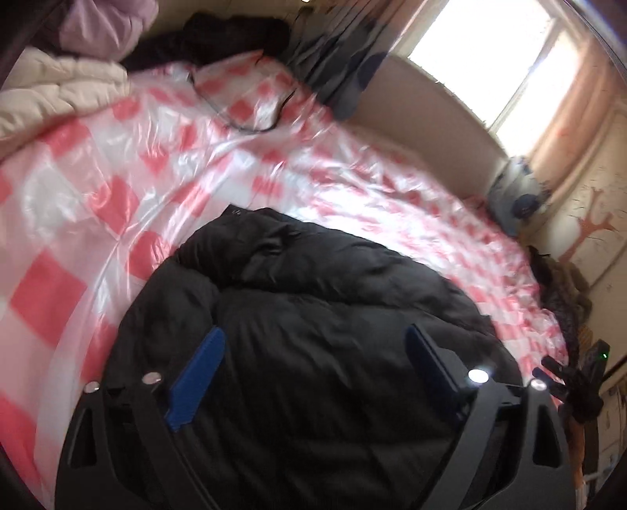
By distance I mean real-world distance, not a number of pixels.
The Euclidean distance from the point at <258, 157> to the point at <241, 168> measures 78 mm.
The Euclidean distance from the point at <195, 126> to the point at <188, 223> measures 231 mm.
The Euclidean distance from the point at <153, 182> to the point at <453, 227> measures 888 mm.
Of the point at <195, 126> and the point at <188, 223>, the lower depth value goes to the point at <188, 223>.
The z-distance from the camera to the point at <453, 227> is 771 mm.
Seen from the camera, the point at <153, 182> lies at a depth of 244 mm.
